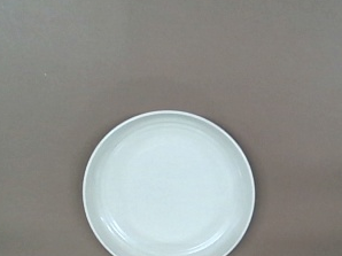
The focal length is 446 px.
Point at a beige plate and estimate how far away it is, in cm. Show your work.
Position in the image: (169, 193)
Endpoints: (81, 193), (255, 193)
Apparent size = 255 − 81 = 174 px
Physical size ≈ 20.1 cm
Distance = focal length × physical size ÷ apparent size = 446 × 20.1 ÷ 174 = 51.5 cm
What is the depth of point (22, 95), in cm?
50.6
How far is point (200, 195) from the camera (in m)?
0.536
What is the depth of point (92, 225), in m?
0.526
